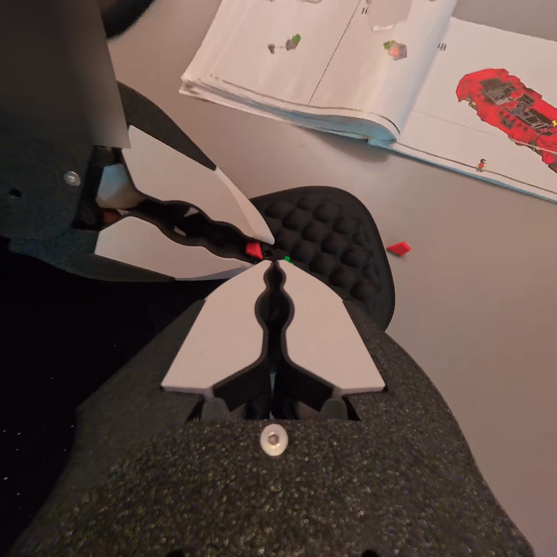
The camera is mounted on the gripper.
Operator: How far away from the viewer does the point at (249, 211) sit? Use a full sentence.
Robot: Relative to the camera, the point at (249, 211) sits at a depth of 138mm.
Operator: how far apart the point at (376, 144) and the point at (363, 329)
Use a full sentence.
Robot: A string stretched from the point at (376, 144) to the point at (363, 329) would measure 167mm.
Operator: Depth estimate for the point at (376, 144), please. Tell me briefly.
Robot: From the lens, the point at (376, 144) is about 184mm away.
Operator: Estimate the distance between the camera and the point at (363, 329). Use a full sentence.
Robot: Looking through the camera, the point at (363, 329) is about 83mm away.
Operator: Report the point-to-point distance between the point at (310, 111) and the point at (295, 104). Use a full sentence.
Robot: The vector from the point at (310, 111) to the point at (295, 104) has a length of 17mm.
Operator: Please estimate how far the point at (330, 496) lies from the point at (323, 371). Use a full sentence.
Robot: The actual distance between the point at (330, 496) and the point at (323, 371) is close to 29mm.
